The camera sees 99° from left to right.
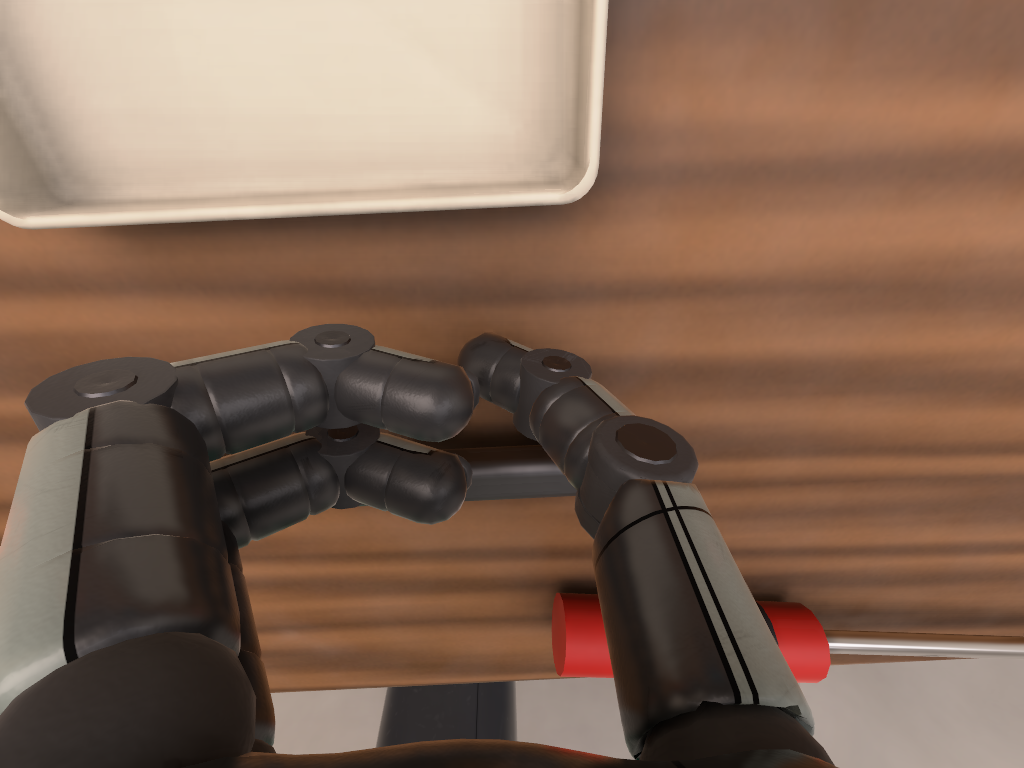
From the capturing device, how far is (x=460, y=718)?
0.485 m

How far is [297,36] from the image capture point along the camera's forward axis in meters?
0.099

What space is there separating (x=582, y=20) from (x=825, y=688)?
1.633 metres

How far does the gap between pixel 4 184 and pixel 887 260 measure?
234 mm

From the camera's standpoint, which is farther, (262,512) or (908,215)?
(908,215)

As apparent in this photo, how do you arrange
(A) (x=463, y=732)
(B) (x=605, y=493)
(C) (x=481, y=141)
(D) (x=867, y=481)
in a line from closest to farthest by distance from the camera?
(B) (x=605, y=493) → (C) (x=481, y=141) → (D) (x=867, y=481) → (A) (x=463, y=732)

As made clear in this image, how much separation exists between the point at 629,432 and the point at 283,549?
0.177 metres

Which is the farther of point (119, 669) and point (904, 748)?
point (904, 748)

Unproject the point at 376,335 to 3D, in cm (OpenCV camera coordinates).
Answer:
(-4.4, -1.6, 14.2)

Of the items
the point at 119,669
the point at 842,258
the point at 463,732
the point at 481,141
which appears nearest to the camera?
the point at 119,669

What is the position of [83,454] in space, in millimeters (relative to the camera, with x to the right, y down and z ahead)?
(-52, 8, 53)

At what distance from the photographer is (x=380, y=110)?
0.352 feet

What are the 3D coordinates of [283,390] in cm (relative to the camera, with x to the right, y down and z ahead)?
(-4.0, 0.1, 7.6)

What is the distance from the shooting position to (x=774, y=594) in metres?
0.223

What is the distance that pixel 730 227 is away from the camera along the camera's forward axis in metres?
0.127

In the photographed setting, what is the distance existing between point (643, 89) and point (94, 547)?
13.3cm

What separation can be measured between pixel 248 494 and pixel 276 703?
1.528m

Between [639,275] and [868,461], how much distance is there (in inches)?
5.13

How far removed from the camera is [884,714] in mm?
1124

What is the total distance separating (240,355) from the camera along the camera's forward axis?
0.077 metres

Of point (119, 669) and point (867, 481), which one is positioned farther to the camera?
point (867, 481)

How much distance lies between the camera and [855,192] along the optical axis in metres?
0.123

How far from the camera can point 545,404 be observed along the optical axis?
0.102 m
